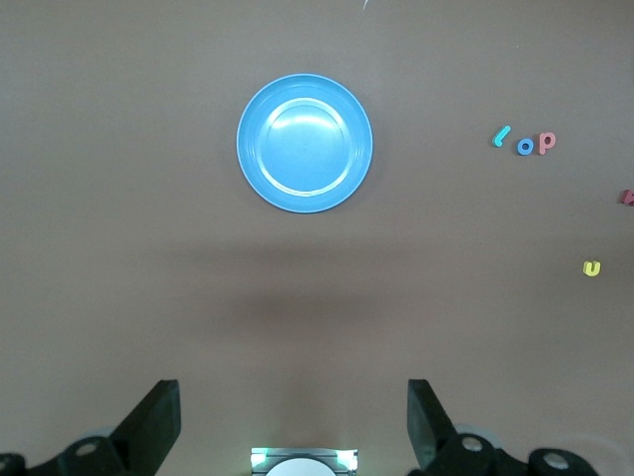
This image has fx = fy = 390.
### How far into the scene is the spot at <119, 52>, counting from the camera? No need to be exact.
The depth is 55 cm.

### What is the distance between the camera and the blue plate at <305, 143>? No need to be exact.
Roughly 58 cm from the viewpoint.

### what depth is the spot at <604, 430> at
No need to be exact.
Approximately 71 cm.

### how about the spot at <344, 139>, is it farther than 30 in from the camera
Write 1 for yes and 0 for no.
0

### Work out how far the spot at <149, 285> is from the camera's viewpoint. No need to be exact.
62 cm, roughly.

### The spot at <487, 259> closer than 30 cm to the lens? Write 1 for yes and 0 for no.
0

